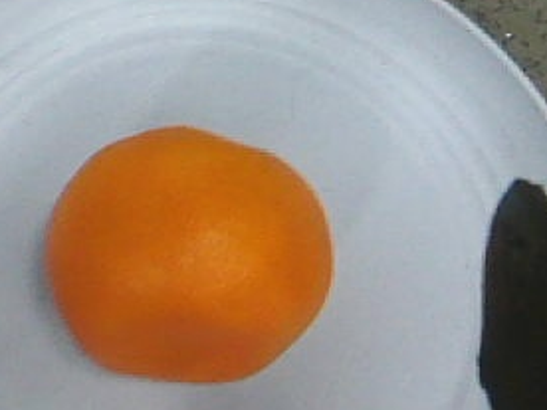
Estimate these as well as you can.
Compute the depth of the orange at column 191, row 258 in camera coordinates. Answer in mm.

Roughly 221 millimeters.

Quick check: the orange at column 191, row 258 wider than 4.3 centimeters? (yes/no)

Yes

